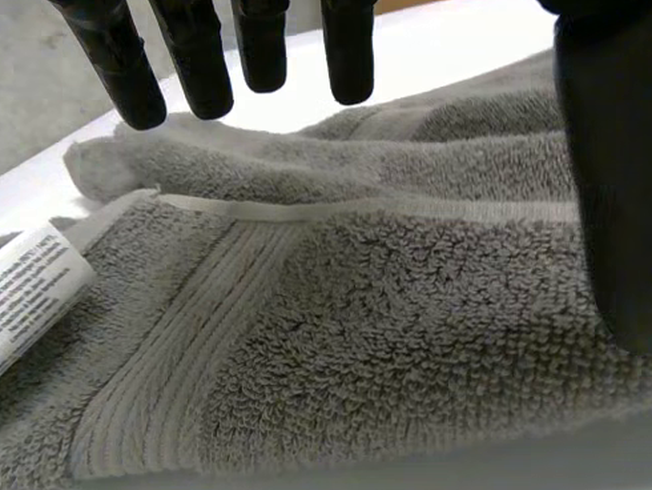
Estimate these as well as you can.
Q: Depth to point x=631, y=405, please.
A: It's about 10.5 cm away.
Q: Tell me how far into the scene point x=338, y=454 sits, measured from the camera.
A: Estimated at 12.7 cm.
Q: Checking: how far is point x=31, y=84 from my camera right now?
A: Approximately 66.9 cm.
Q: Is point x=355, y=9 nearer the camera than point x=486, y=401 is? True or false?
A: false
